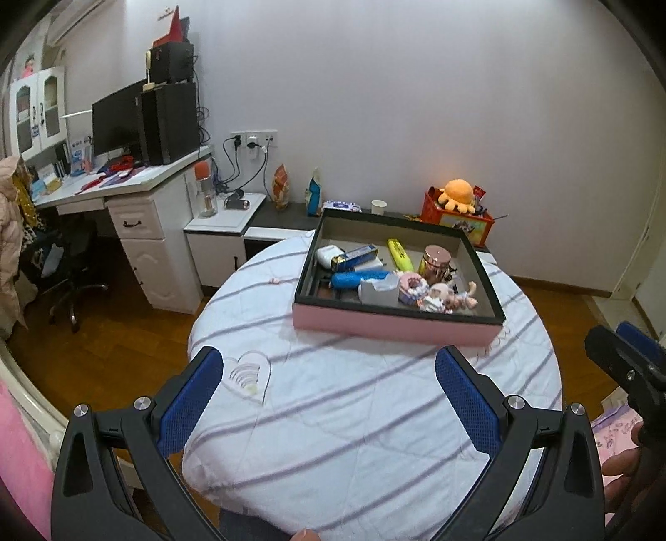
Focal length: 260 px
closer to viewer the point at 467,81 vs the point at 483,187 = the point at 467,81
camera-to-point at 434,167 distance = 1135 millimetres
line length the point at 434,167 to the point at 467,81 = 503 millimetres
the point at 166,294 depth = 1108 millimetres
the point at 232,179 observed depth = 1267 millimetres
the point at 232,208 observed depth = 1156 millimetres
